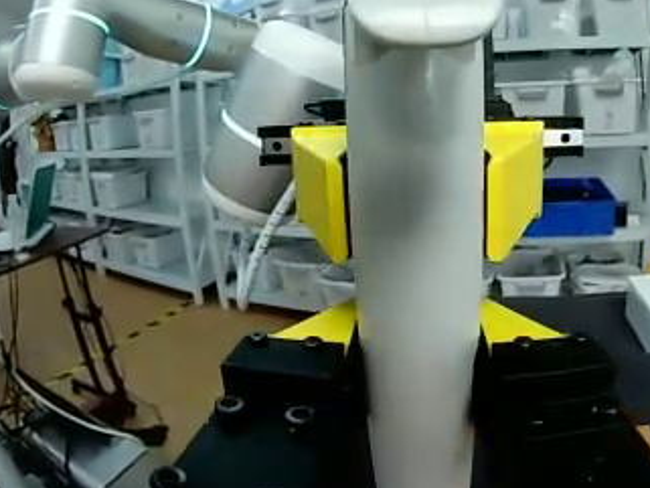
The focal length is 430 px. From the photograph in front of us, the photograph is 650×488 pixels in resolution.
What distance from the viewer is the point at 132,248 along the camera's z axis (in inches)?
117.21

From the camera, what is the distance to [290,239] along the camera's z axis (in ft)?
8.589

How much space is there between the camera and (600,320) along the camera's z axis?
54.2 cm

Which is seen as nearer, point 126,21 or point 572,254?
point 126,21

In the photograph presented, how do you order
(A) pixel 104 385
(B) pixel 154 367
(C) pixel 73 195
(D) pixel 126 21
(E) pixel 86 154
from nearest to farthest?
(D) pixel 126 21 → (A) pixel 104 385 → (B) pixel 154 367 → (E) pixel 86 154 → (C) pixel 73 195

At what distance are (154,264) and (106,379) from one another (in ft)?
3.954

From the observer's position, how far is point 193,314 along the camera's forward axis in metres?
2.493

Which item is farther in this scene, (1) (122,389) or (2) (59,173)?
(2) (59,173)

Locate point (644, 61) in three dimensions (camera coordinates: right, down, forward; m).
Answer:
(1.525, -0.823, 1.488)

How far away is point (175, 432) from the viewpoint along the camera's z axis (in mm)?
1491

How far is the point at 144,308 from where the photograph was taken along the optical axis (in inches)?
102.10

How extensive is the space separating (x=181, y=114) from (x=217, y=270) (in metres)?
0.945

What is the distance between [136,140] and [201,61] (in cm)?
268.6

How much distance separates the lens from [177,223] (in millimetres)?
2577

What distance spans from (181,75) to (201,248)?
108.0 centimetres

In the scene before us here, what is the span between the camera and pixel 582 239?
1.536m

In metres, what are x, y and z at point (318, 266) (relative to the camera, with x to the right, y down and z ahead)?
(-0.033, 0.114, 2.189)

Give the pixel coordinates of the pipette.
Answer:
(418, 181)
